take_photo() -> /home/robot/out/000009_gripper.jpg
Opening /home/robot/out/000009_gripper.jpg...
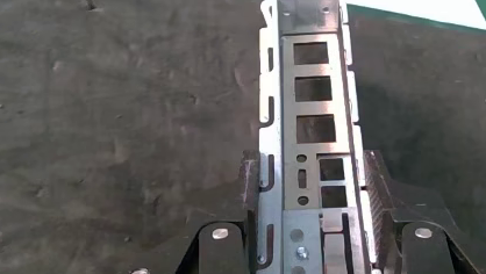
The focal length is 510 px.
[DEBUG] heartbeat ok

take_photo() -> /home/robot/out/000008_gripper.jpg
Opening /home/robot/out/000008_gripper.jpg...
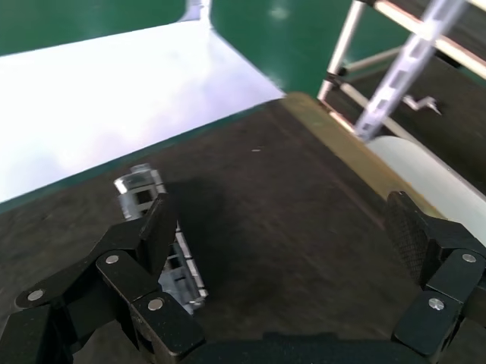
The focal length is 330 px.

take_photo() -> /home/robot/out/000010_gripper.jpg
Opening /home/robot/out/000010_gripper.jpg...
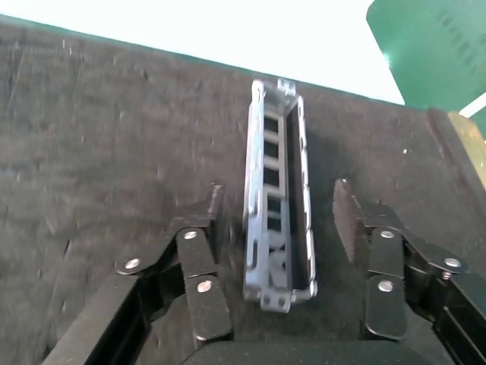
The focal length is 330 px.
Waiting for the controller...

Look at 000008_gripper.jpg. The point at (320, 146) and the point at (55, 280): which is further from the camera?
The point at (320, 146).
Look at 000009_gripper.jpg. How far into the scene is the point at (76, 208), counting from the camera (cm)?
About 16.7cm.
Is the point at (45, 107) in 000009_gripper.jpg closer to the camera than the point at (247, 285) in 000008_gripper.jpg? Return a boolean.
True
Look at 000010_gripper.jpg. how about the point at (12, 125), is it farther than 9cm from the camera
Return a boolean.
True
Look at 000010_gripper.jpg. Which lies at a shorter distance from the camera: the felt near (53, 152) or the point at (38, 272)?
The point at (38, 272).
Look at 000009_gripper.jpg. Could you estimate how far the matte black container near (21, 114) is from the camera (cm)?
About 17.7cm.
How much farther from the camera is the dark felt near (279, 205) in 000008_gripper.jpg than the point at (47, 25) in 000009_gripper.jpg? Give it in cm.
13.0cm.
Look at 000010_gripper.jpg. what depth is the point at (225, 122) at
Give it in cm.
About 21.0cm.
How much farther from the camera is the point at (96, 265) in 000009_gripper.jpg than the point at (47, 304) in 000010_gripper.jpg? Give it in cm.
2.6cm.
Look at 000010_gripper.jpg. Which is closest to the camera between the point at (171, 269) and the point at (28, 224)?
The point at (171, 269).
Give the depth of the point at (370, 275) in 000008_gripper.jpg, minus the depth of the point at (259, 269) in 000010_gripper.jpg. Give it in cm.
15.5cm.
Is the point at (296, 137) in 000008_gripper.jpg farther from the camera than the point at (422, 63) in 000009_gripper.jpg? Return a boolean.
True
